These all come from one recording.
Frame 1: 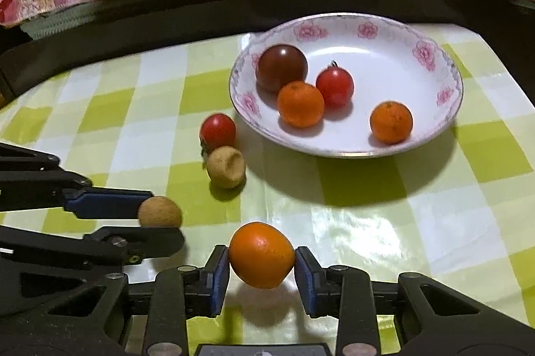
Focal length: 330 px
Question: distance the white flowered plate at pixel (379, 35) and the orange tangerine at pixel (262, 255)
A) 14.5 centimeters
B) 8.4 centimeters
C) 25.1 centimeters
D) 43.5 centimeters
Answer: C) 25.1 centimeters

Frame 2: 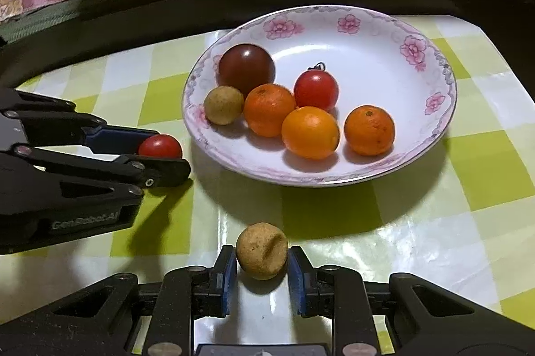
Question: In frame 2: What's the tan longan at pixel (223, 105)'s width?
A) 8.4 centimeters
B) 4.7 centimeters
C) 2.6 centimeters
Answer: C) 2.6 centimeters

